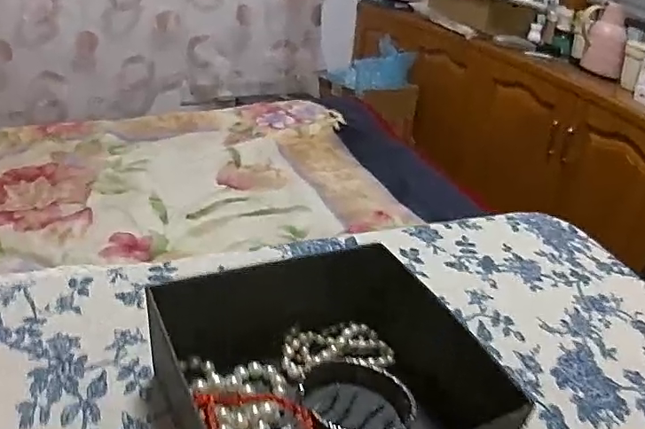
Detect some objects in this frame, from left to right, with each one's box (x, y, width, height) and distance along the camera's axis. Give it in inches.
1. wooden cabinet: [471, 58, 106, 155], 57.2 in
2. pink thermos: [579, 3, 48, 78], 50.6 in

